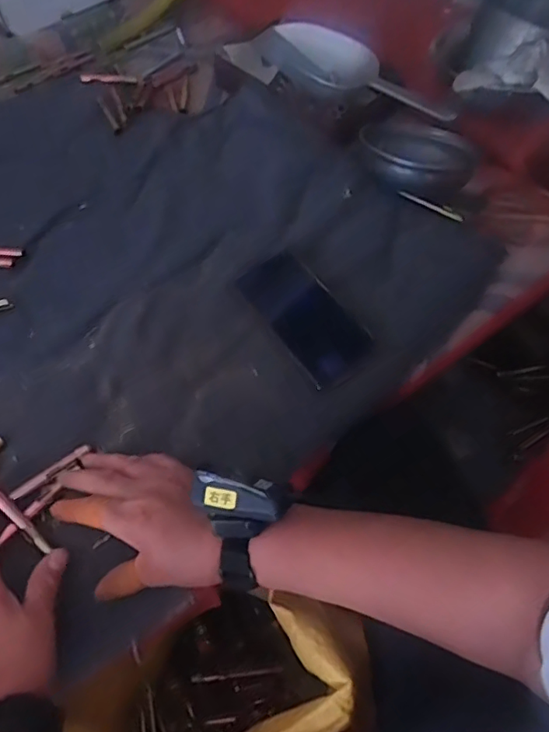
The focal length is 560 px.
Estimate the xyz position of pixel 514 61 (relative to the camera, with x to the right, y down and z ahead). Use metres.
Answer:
(0.284, -0.361, 0.660)

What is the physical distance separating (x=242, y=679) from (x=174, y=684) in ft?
0.259

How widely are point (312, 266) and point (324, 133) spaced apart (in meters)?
0.257

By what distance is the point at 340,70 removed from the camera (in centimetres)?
78.0

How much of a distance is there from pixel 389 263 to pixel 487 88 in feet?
0.906

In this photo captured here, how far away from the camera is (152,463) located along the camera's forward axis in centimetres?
46.0

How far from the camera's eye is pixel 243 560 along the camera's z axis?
39.6cm

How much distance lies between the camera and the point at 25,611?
1.301 feet

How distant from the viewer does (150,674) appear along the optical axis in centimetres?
64.2

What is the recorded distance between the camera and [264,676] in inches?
24.59

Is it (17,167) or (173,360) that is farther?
(17,167)

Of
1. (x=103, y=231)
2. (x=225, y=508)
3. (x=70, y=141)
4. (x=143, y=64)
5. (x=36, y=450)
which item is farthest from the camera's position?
(x=143, y=64)

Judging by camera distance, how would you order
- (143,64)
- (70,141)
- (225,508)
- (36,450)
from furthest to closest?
(143,64), (70,141), (36,450), (225,508)

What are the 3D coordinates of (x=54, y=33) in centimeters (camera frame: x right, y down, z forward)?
(-34.8, -52.7, 88.2)

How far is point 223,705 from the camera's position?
0.627 meters

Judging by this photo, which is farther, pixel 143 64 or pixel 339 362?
pixel 143 64

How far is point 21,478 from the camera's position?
491 millimetres

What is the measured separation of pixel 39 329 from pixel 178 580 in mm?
317

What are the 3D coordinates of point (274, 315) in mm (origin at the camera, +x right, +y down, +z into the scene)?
(0, -52, 574)

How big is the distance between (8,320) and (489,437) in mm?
824

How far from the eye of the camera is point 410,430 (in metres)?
0.519

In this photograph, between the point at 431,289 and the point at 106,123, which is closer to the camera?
the point at 431,289

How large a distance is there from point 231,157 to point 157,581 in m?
0.556
